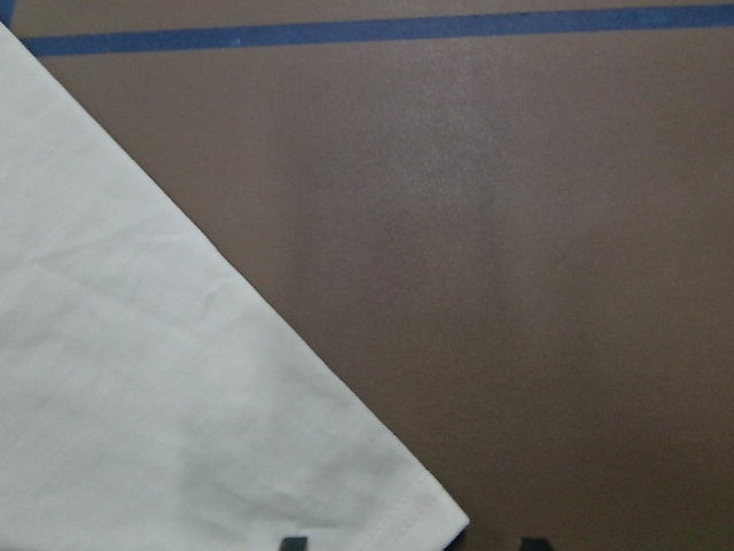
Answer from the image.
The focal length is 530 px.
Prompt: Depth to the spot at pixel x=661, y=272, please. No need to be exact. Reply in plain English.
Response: Approximately 18 centimetres.

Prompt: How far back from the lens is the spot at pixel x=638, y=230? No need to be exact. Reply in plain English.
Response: 19 centimetres, roughly.

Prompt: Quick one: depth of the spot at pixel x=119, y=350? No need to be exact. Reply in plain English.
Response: The depth is 19 centimetres.

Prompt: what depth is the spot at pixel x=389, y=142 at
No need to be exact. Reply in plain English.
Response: The spot at pixel x=389, y=142 sits about 20 centimetres away.

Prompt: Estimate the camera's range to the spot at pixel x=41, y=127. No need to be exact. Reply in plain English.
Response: Depth: 22 centimetres.

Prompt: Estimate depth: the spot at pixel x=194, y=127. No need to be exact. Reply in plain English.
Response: Maybe 21 centimetres.

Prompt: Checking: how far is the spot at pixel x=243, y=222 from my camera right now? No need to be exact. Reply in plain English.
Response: Roughly 20 centimetres from the viewpoint.

